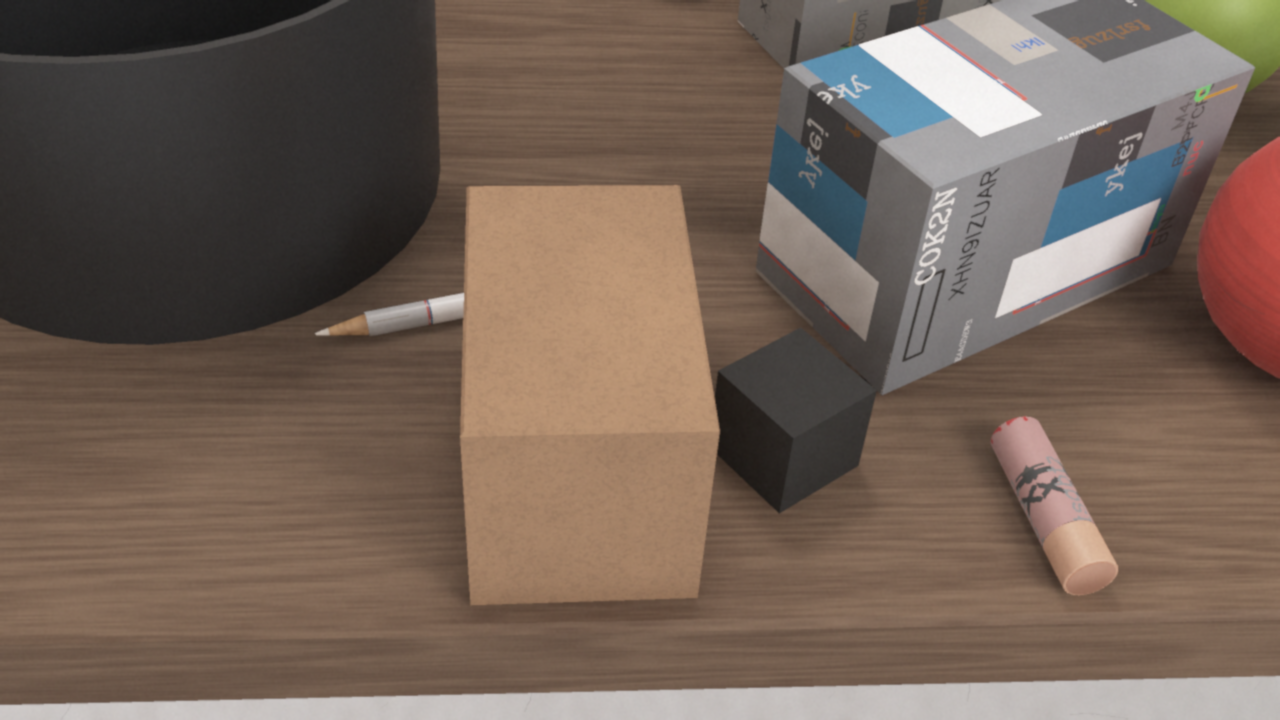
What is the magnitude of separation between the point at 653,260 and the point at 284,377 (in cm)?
12.0

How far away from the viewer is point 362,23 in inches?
14.20

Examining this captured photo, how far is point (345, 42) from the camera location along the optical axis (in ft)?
1.176

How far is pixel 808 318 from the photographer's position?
411mm

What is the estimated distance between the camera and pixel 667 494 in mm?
308

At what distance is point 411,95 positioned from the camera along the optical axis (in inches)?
15.74

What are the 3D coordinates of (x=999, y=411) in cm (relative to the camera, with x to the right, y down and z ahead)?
(10.3, 1.5, 39.0)

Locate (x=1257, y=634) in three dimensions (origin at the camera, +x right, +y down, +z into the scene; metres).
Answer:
(0.159, 0.071, 0.348)

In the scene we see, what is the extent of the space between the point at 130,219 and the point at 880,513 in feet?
0.702

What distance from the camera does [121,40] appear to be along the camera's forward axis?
493 mm

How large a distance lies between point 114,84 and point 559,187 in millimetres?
112

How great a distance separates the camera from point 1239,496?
37.1 centimetres

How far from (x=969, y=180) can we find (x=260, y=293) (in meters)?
0.201

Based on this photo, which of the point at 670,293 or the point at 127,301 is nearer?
the point at 670,293

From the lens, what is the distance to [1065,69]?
38.2cm

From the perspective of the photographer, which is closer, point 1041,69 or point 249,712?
point 1041,69

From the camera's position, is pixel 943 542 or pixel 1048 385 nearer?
pixel 943 542
